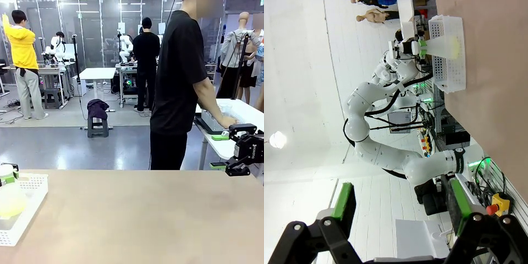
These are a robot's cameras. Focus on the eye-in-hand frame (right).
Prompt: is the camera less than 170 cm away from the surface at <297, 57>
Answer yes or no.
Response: No

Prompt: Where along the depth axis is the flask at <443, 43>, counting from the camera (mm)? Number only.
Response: 648

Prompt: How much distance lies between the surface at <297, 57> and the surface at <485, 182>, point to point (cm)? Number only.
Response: 411.9

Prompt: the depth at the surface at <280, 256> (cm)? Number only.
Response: 6.8

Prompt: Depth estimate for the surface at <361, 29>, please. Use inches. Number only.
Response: 144.5

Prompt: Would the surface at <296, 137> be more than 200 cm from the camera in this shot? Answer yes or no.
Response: Yes

